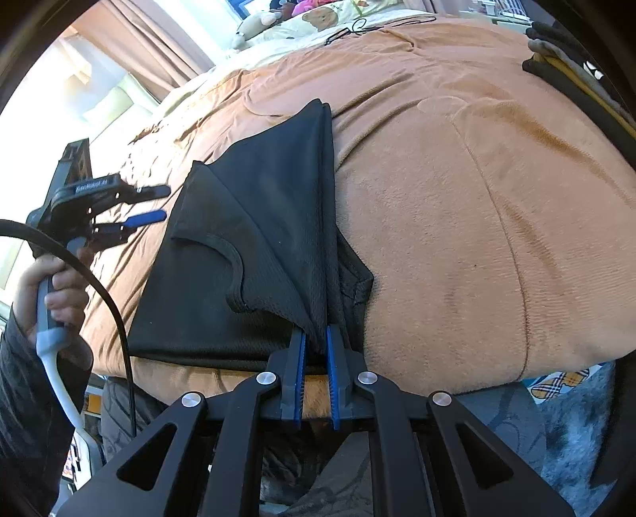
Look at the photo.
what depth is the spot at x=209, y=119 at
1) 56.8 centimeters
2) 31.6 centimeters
1)
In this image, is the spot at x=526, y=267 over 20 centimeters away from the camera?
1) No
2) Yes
1)
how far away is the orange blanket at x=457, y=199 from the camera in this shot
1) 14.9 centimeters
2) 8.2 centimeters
1)
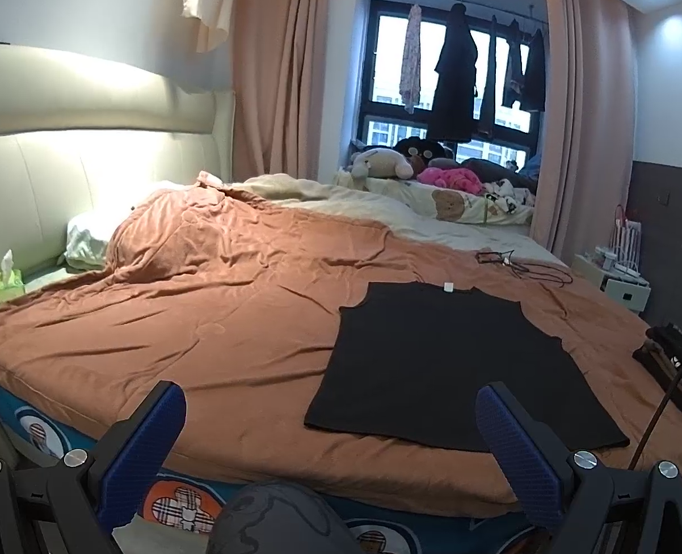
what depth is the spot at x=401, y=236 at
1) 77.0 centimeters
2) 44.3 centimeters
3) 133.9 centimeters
3)
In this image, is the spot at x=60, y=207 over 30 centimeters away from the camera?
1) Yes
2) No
1)
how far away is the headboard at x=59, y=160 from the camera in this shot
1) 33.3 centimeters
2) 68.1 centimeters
2)
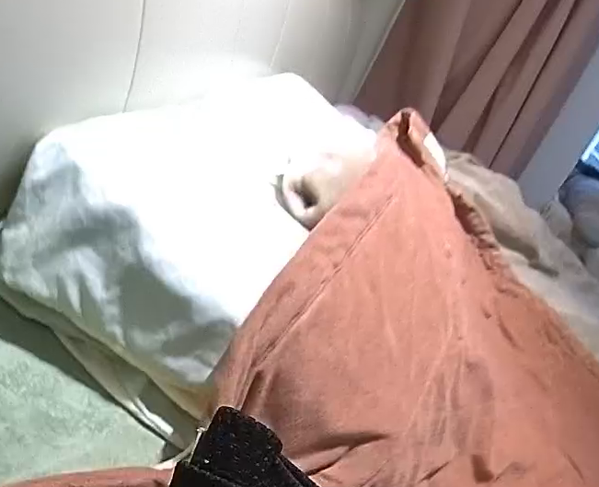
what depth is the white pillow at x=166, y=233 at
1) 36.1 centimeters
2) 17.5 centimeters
1)
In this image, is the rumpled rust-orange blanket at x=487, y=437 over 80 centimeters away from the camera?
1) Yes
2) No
2)
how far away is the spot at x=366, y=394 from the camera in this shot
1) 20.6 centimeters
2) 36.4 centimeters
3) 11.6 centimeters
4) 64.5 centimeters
2)
